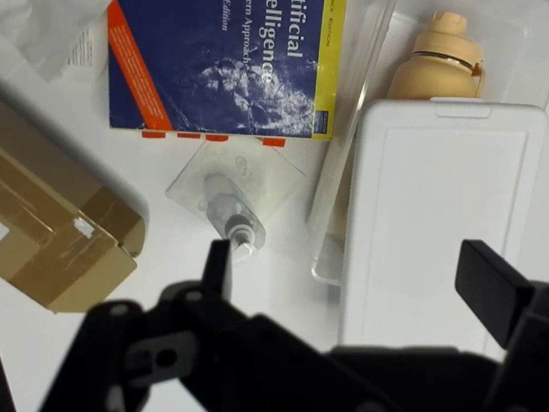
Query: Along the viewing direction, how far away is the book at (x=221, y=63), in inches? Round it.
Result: 17
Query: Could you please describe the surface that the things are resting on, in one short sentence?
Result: The things are resting on a plain white surface.
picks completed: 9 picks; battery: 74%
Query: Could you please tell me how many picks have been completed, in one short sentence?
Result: 9 picks have been completed.
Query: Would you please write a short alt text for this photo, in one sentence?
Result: A robot gripper hovers above a blue book, a brown box, a small clear bottle and a white-lidded container.
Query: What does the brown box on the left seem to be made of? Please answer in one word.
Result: Cardboard
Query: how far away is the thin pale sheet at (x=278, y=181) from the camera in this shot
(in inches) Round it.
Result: 21
